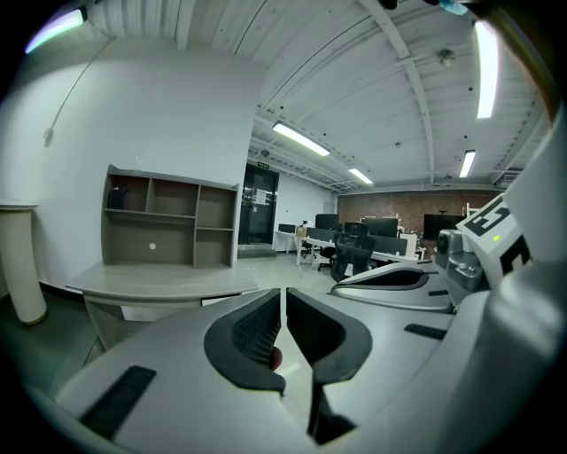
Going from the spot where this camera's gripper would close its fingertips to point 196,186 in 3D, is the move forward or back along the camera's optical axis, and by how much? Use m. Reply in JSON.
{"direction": "forward", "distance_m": 0.672}

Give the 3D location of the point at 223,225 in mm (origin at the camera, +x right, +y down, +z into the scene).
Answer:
(-433, 3, 945)

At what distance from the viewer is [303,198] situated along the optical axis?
15.458 ft

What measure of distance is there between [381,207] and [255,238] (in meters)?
4.535

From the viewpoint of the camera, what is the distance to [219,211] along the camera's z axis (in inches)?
36.16

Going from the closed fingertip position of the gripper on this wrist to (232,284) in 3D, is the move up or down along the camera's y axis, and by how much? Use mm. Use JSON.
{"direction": "down", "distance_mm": 260}

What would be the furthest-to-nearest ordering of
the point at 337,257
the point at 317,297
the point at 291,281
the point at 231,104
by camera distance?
the point at 291,281
the point at 337,257
the point at 231,104
the point at 317,297

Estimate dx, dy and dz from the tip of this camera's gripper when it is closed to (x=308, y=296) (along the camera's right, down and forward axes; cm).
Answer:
(1.1, -0.3, -2.3)

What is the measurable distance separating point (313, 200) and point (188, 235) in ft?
15.256

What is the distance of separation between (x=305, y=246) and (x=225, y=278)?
3.385 m

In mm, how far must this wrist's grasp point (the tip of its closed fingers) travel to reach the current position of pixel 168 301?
674

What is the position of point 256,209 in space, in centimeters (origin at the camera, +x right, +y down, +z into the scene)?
(-77.0, -46.5, 393.5)

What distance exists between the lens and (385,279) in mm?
117

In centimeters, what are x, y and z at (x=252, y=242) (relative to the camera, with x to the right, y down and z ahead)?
(-87.5, 51.6, 392.2)

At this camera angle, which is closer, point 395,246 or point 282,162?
point 395,246

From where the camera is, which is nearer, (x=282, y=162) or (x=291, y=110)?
(x=291, y=110)

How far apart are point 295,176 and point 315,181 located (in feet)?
2.524

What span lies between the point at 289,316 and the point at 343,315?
2.06 inches

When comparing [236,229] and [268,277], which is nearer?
[236,229]

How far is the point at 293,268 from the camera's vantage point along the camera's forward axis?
119.12 inches

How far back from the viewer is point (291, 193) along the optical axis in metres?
4.455

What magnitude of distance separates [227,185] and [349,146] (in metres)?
2.914

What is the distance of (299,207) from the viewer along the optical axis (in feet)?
15.167

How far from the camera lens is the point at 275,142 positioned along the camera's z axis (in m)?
2.683

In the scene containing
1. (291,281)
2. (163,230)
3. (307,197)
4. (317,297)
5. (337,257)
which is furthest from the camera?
(307,197)

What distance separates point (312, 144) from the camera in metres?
2.001

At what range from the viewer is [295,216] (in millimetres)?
4562
